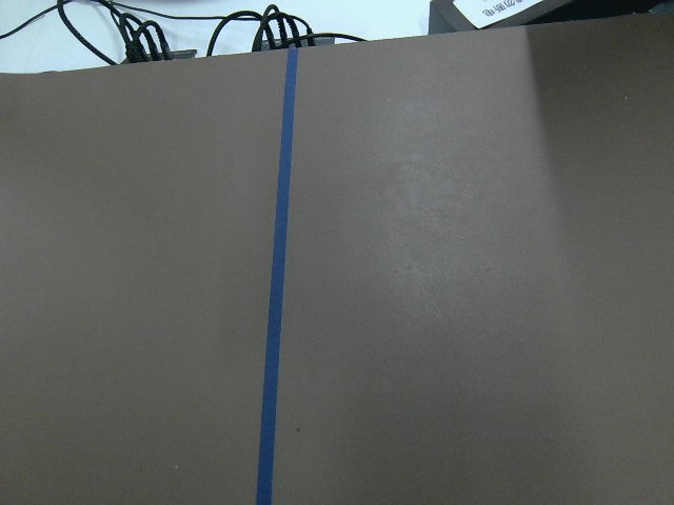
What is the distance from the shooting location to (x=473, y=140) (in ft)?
1.322

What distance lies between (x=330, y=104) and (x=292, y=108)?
0.113 feet

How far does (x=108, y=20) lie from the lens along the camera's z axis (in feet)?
2.210

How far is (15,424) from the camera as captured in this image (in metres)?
0.350

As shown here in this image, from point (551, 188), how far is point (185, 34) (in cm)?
50.8

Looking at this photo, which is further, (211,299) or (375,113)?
(375,113)

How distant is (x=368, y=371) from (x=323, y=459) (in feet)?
0.208

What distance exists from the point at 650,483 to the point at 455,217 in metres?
0.211

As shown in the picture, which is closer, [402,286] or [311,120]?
[402,286]

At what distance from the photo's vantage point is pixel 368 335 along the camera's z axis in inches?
13.67

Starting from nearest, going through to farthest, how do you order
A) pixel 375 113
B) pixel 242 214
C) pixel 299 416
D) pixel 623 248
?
pixel 299 416 < pixel 623 248 < pixel 242 214 < pixel 375 113

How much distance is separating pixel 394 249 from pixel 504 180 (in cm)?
10.6

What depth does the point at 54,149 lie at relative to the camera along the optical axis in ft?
1.479

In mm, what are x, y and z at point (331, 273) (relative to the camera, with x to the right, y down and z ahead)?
(-5, 17, 370)

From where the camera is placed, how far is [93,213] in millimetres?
418

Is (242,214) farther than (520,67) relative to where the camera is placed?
No

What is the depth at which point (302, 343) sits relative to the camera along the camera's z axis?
350 millimetres

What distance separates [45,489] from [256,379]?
0.159 m

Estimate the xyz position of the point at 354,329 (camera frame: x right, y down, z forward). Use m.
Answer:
(0.012, 0.057, 0.350)

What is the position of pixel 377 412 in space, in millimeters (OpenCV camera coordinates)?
(27, 109, 325)

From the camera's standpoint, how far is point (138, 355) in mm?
361

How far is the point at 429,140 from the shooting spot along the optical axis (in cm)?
40.8

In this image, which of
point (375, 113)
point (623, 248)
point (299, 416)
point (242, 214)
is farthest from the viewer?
point (375, 113)
